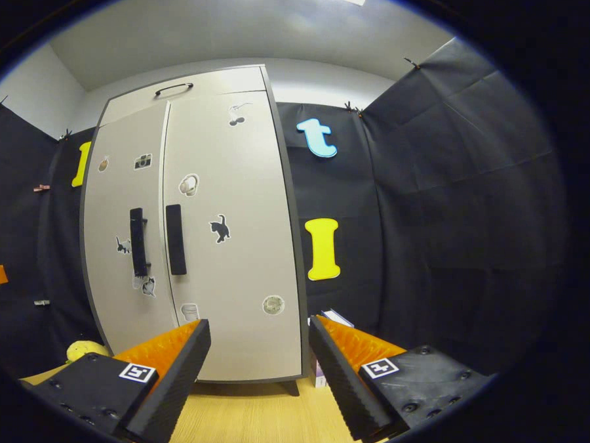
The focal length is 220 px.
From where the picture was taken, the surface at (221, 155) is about 38.2 cm away.
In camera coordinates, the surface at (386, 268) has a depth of 98.0 cm.
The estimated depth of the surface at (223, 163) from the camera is 38.0 cm.
